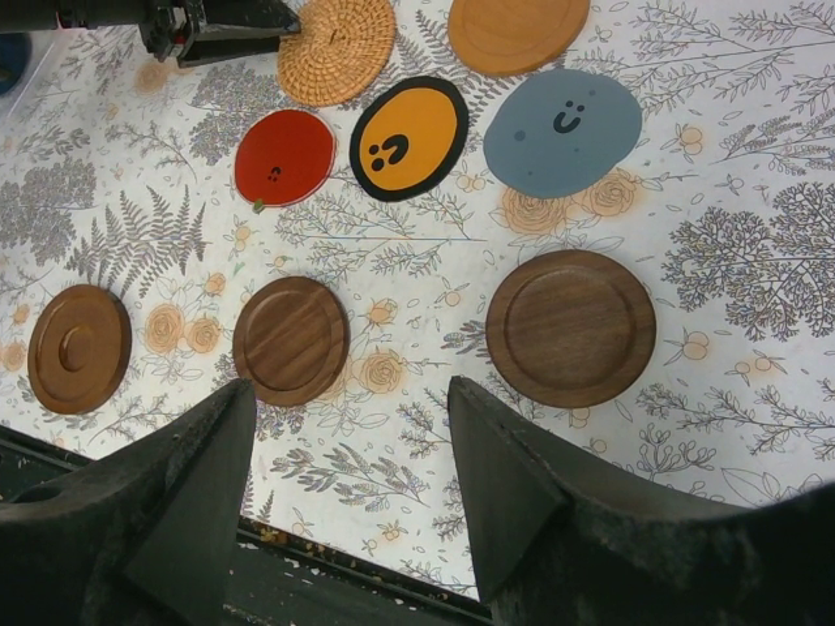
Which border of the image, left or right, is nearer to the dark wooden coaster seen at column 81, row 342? Left
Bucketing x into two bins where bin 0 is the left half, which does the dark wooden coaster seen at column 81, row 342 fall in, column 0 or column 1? Column 0
